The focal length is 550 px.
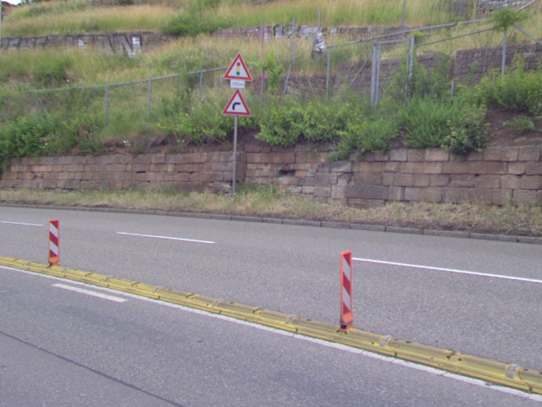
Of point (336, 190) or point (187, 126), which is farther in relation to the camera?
point (187, 126)

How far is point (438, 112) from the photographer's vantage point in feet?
39.0

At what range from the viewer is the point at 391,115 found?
13534mm

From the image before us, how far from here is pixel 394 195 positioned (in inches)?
482

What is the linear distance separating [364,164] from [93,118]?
12194 mm

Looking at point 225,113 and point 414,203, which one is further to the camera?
point 225,113

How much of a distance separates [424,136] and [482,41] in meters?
4.74

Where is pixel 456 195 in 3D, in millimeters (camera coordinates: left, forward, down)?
(-3901, 11255, -159)

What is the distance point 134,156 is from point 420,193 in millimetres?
10180

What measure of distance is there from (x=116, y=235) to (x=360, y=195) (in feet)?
18.3

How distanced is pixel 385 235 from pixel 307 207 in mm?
2793

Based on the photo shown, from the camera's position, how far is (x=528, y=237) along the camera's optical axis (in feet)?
31.3

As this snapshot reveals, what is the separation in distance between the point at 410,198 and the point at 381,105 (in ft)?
10.8

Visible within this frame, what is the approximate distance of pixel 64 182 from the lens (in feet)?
67.2

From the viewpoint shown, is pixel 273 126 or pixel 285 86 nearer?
pixel 273 126

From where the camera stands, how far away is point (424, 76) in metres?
12.4

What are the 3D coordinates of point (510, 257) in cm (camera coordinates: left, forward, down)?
(-363, 814, 80)

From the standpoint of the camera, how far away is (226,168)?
51.7 ft

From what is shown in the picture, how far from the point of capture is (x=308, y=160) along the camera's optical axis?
571 inches

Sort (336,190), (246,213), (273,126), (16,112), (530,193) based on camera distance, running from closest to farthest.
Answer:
(530,193) < (336,190) < (246,213) < (273,126) < (16,112)

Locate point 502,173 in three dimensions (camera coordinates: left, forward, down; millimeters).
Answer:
(-4629, 10646, -585)

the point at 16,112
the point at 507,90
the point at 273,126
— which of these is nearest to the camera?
the point at 507,90

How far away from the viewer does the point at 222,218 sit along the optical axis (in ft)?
47.7
